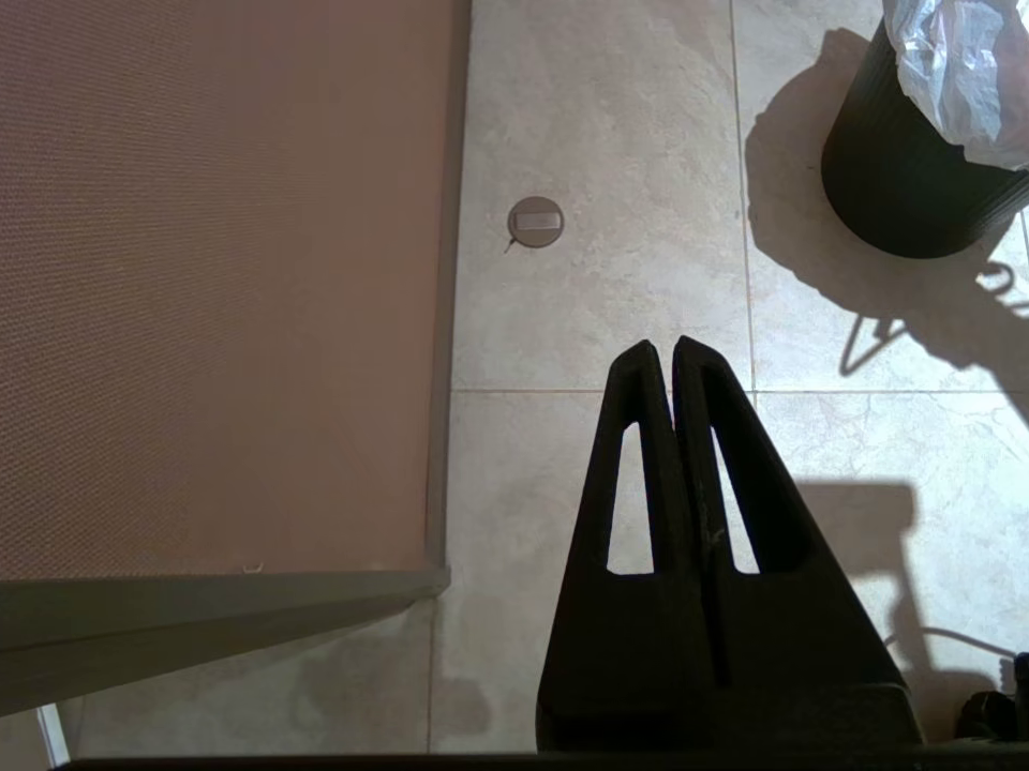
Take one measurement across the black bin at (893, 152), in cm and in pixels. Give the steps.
True span ≈ 19.4 cm
Edge pixels: (840, 106), (985, 233)
Span in the image = √((985 - 840)² + (233 - 106)²) = 193 px
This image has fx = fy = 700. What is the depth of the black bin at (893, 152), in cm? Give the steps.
Depth = focal length × true span / span in the image = 700 × 19.4 / 193 = 70.4 cm
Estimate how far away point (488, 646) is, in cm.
63.2
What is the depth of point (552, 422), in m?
0.697
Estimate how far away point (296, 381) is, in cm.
38.1
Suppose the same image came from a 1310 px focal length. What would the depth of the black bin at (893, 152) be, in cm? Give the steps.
Depth = focal length × true span / span in the image = 1310 × 19.4 / 193 = 131.7 cm
